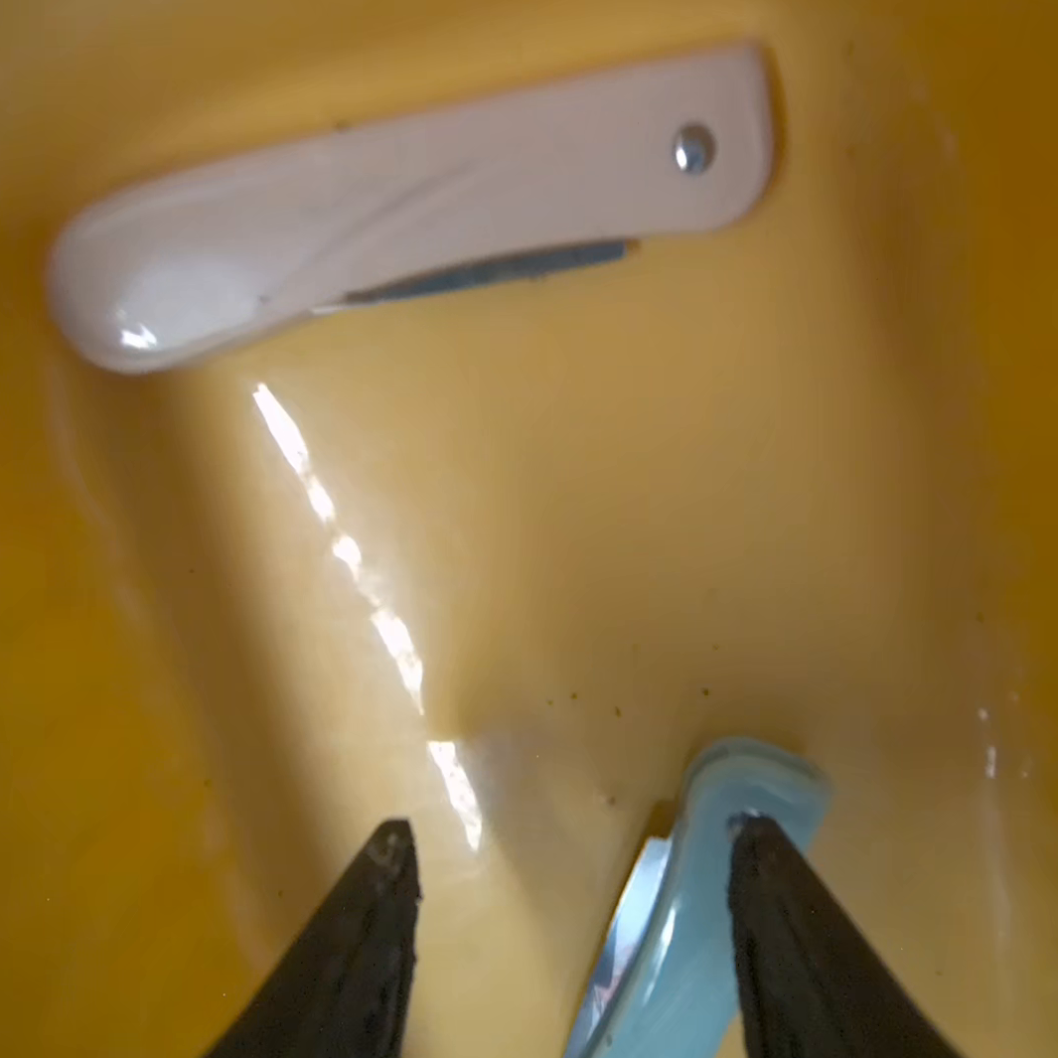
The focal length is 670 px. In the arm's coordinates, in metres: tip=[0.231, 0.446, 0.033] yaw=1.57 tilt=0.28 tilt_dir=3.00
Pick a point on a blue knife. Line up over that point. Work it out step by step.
Blue knife: at (695, 922)
Going straight down, the gripper lands at: (556, 766)
Error right in the picture: about 0.023 m
Error up in the picture: about -0.022 m
Picture right, in the arm's axes = (cos(yaw), sin(yaw)) = (cos(1.57), sin(1.57)) = (0.001, 1.000)
Picture up, in the arm's axes = (-sin(yaw), cos(yaw)) = (-1.000, 0.001)
Move = error right * picture right + error up * picture up = 0.023 * (0.001, 1.000) + (-0.022) * (-1.000, 0.001) = (0.022, 0.023) m
Target = tip + move = (0.231, 0.446) + (0.022, 0.023) = (0.253, 0.469) m
Distance to move = sqrt(0.022^2 + 0.023^2) = 0.032 m
Lined up before the move (within 0.02 m)? 0.032 >= 0.02, so no
